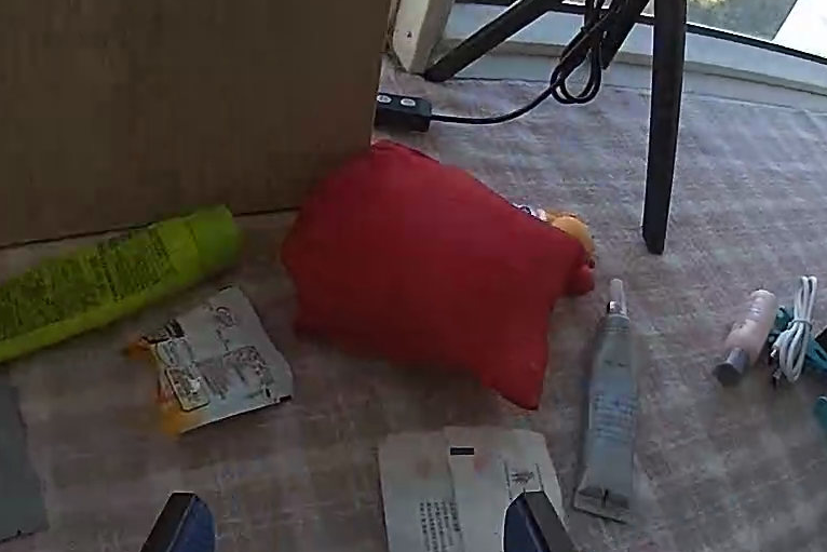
If the picture were rotated 90 degrees to the right, would the red pouch sit below or above the grey tube at pixel [611, 421]?
=> above
A guess about which side of the green tube at pixel [75, 297] the red pouch is on turned out incorrect. Which side was guessed, right or left?
=> left
After rotating the image 180 degrees, would the red pouch be shown lower than the white sachet at pixel [458, 551]?
=> yes
An arrow drawn on the photo from the white sachet at pixel [458, 551] to the grey tube at pixel [611, 421] points which way horizontally, left or right?
=> right
If the arm swaps the places of the green tube at pixel [75, 297] and the white sachet at pixel [458, 551], which way does the white sachet at pixel [458, 551] travel in the image, left or right?
=> left
